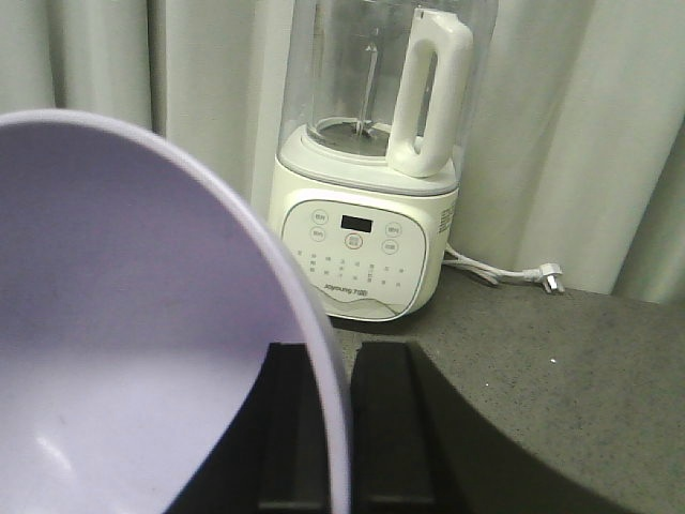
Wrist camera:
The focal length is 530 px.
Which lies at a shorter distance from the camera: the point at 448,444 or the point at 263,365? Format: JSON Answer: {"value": "point at 448,444"}
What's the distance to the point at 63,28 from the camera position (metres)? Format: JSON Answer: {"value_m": 0.680}
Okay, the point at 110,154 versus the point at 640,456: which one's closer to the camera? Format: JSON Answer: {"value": "point at 110,154"}
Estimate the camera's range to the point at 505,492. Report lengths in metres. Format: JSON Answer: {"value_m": 0.065}
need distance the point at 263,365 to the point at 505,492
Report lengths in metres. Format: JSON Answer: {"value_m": 0.050}
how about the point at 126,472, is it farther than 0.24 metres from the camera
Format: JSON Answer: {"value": false}
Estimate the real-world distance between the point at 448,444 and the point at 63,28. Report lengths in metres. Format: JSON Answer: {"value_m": 0.768}
